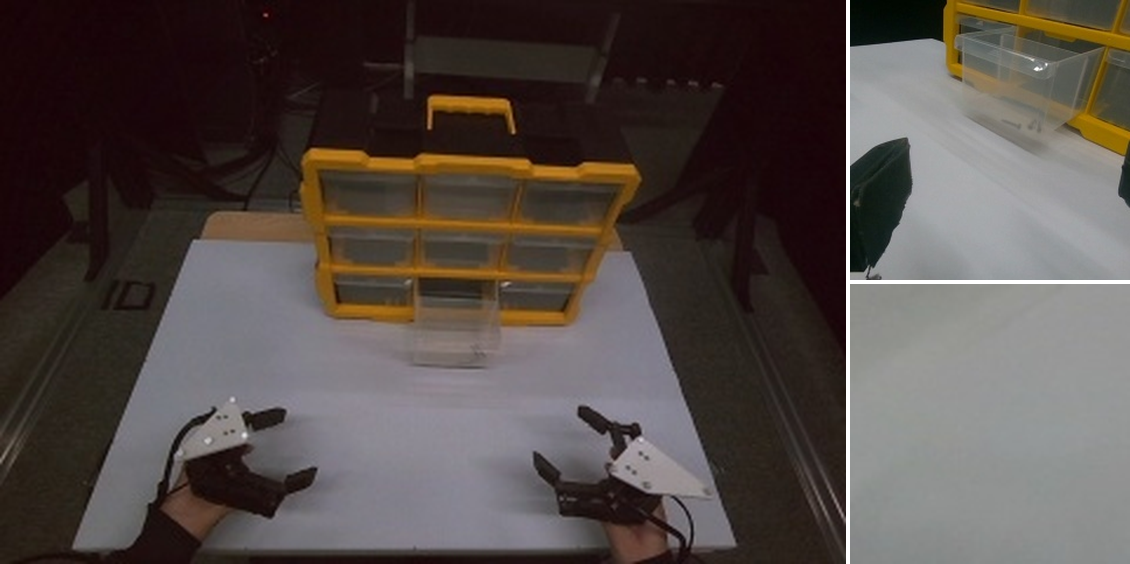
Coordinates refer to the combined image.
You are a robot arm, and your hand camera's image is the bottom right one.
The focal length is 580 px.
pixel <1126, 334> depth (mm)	240
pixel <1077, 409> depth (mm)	204
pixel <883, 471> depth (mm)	175
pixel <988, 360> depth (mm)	217
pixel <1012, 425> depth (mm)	194
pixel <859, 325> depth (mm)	222
